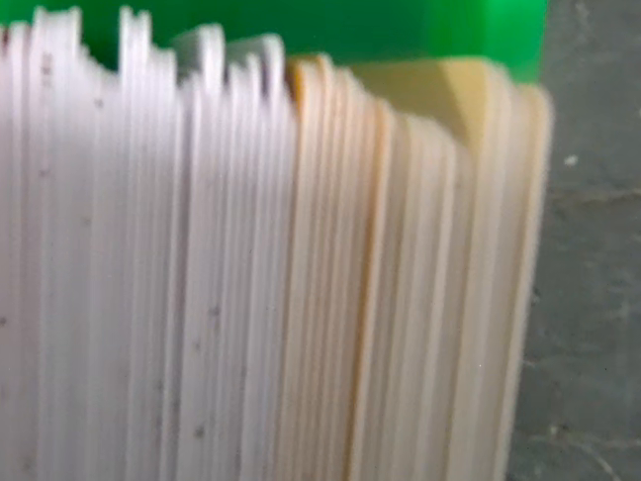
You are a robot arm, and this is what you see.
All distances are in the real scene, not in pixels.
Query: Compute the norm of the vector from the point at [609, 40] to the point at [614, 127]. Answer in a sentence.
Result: The Euclidean distance from the point at [609, 40] to the point at [614, 127] measures 12 millimetres.
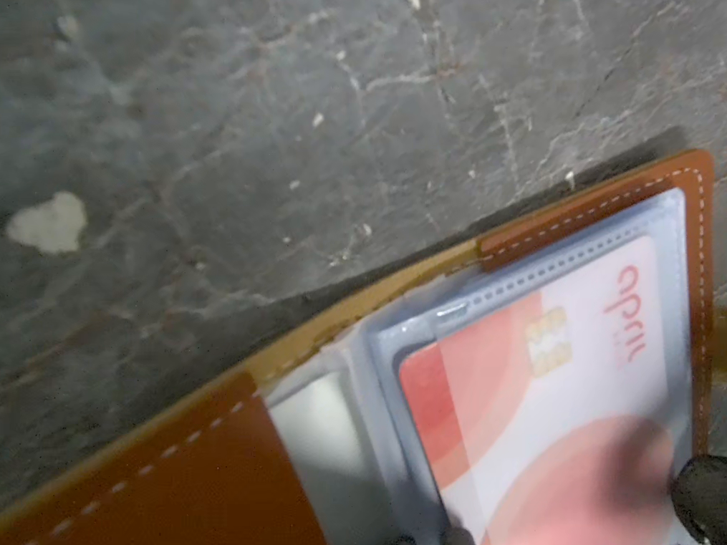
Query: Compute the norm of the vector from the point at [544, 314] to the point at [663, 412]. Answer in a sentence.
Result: The Euclidean distance from the point at [544, 314] to the point at [663, 412] measures 44 millimetres.
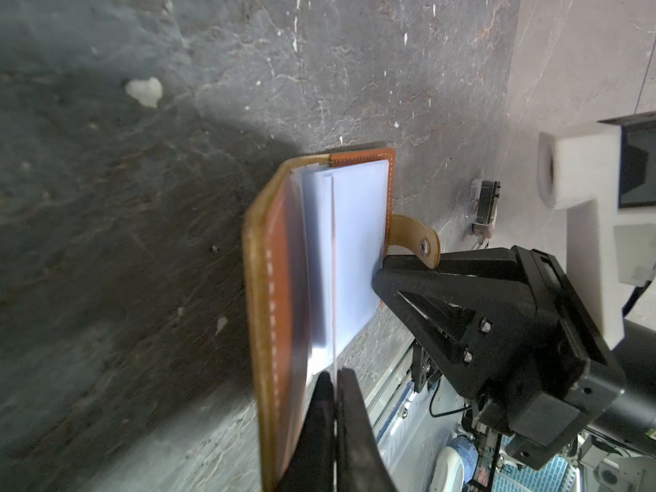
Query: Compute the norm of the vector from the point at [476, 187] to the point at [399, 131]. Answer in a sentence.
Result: The Euclidean distance from the point at [476, 187] to the point at [399, 131] measures 248 millimetres.
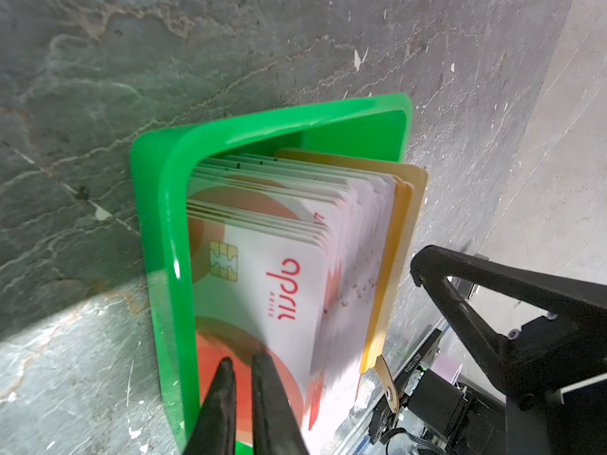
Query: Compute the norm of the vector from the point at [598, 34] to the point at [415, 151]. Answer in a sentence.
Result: The Euclidean distance from the point at [598, 34] to the point at [415, 151] measures 482 millimetres.
